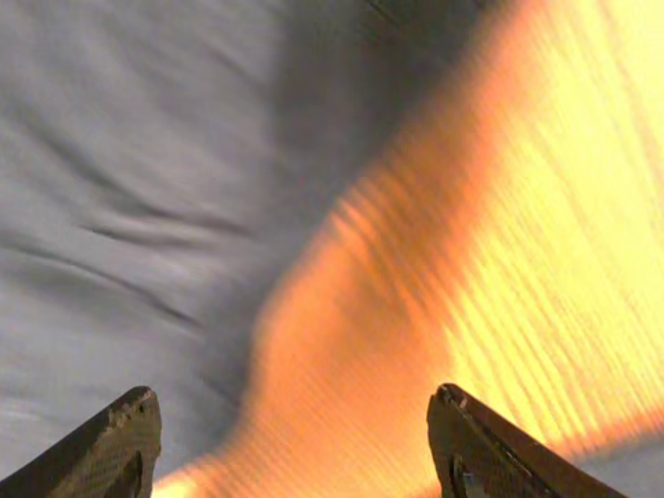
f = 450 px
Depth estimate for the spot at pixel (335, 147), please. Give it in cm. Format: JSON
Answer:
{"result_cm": 26.9}
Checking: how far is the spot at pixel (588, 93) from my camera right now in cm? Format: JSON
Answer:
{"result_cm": 31.7}
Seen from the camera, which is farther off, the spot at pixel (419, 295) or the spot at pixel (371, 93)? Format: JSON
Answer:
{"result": "spot at pixel (419, 295)"}
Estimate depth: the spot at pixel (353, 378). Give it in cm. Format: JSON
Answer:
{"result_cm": 31.3}
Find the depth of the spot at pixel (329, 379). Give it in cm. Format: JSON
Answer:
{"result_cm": 30.8}
